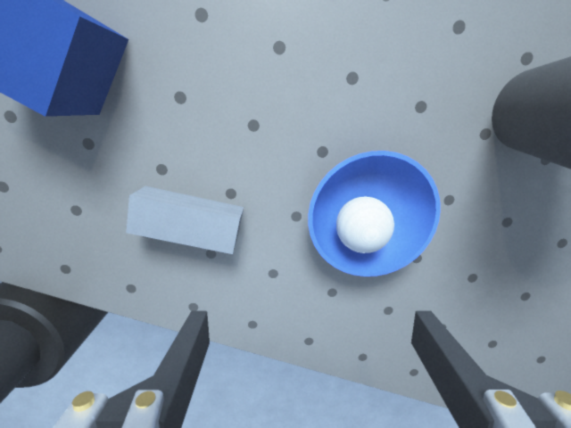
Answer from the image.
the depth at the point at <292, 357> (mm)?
294 mm

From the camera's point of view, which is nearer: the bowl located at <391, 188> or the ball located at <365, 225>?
the ball

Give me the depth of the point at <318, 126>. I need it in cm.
23.0 cm

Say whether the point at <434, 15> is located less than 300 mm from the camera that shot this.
yes

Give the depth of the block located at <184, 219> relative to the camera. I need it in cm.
22.1 cm

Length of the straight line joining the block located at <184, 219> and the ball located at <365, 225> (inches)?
4.8 in

